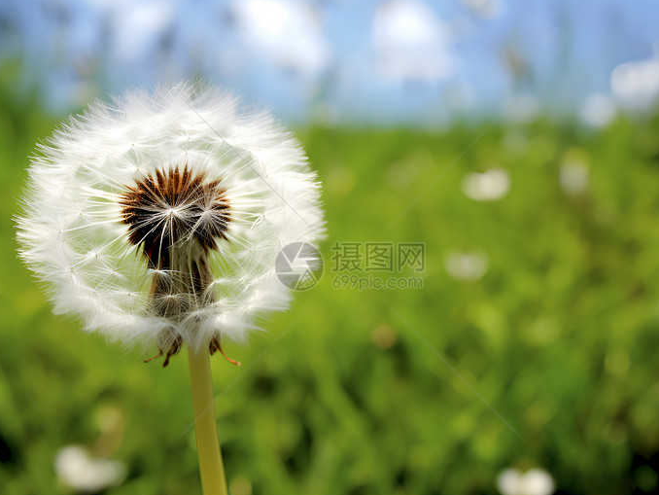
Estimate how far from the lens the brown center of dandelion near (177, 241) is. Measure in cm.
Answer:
9.6
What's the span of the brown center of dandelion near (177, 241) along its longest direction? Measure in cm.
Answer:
2.6
